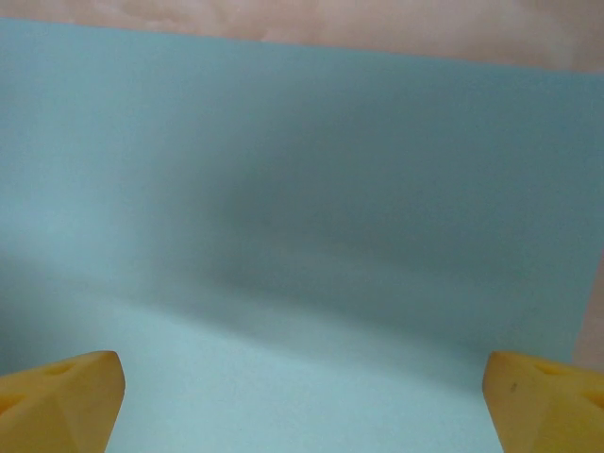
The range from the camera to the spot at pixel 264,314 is 114 mm.
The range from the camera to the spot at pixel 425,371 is 104 mm.
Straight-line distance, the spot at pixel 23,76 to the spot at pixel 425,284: 149 mm.
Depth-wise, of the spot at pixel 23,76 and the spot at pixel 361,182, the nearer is the spot at pixel 361,182.
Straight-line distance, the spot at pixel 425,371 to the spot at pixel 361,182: 56 mm.
